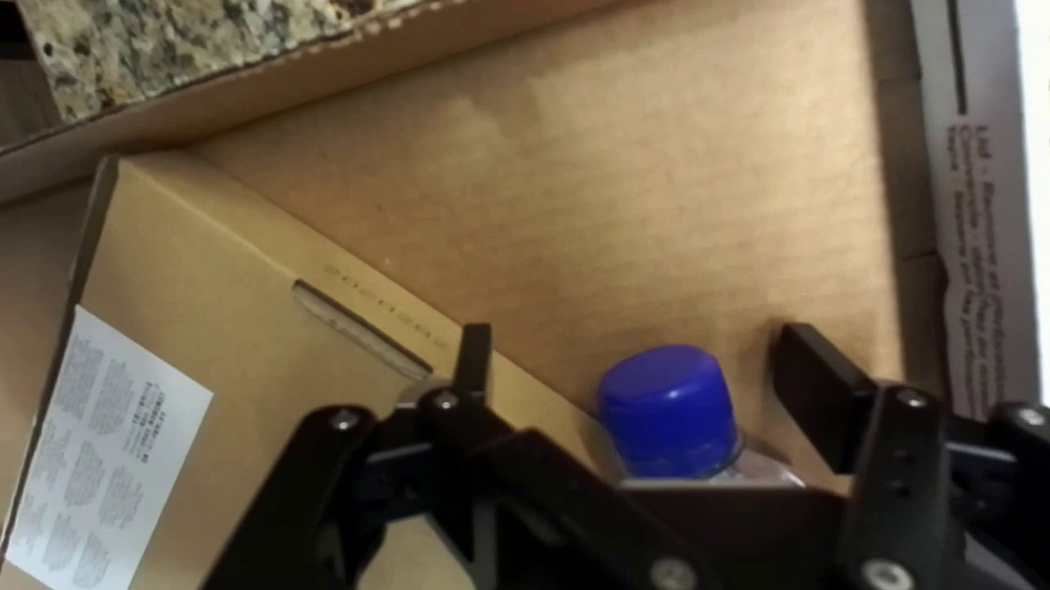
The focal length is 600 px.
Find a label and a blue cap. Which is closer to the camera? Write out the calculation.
Label: pixel (139, 442), depth ≈ 18.0 cm
Blue cap: pixel (668, 414), depth ≈ 15.1 cm
Comparison: 15.1 < 18.0
Answer: blue cap
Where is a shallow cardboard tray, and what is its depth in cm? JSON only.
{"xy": [624, 204], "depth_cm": 16.5}
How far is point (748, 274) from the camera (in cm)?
16.4
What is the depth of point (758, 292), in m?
0.165
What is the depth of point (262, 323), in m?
0.161
